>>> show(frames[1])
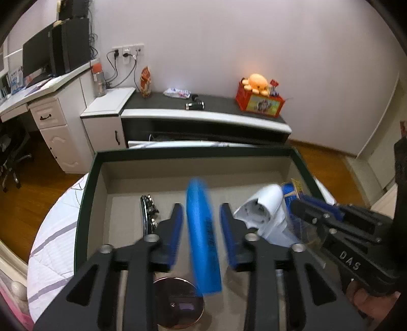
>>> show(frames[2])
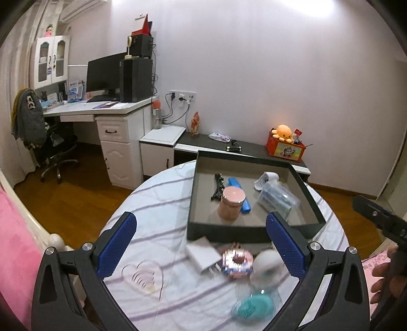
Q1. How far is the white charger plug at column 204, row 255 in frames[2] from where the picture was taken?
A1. Approximately 21.1 cm.

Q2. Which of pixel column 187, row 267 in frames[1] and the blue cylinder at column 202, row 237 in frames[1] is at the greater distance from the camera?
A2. Pixel column 187, row 267 in frames[1].

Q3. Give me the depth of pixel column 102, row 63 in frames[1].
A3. Approximately 80.7 cm.

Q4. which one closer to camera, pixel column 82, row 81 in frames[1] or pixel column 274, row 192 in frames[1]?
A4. Pixel column 274, row 192 in frames[1].

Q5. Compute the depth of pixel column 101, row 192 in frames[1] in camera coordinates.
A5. Approximately 16.5 cm.

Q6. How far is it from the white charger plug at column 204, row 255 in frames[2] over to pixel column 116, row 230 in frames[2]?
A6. Approximately 17.4 cm.

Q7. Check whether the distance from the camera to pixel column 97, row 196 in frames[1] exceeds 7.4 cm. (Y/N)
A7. Y.

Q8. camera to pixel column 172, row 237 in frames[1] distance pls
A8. Approximately 7.9 cm.

